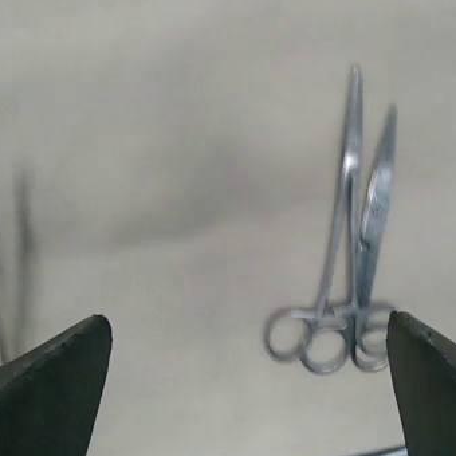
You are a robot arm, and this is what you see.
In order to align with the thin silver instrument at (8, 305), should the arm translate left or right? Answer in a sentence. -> To grasp the thin silver instrument at (8, 305), the jaws have to slide left.
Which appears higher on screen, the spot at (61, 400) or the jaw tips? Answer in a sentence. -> The jaw tips are higher in the camera image.
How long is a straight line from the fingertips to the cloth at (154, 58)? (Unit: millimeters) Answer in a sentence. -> The straight-line distance between the gripper tips and the cloth at (154, 58) is 111 mm.
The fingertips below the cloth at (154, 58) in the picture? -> Yes.
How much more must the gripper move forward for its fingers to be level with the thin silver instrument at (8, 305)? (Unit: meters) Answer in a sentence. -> Looking down the gripper's axis, the fingertips are behind the thin silver instrument at (8, 305) by 0.045 m.
